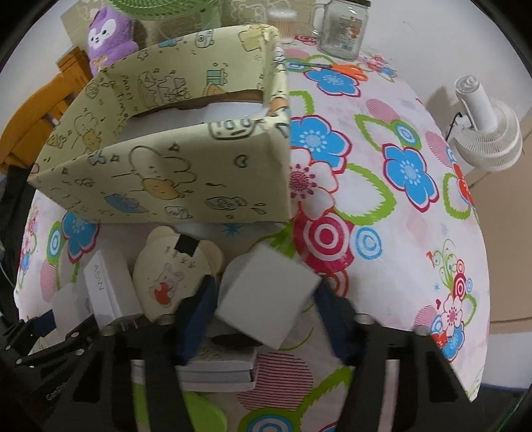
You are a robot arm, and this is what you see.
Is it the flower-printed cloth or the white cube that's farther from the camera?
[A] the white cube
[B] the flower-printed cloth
[B] the flower-printed cloth
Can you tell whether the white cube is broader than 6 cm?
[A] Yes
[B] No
[B] No
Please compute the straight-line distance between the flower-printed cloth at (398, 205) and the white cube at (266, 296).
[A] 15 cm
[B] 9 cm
[A] 15 cm
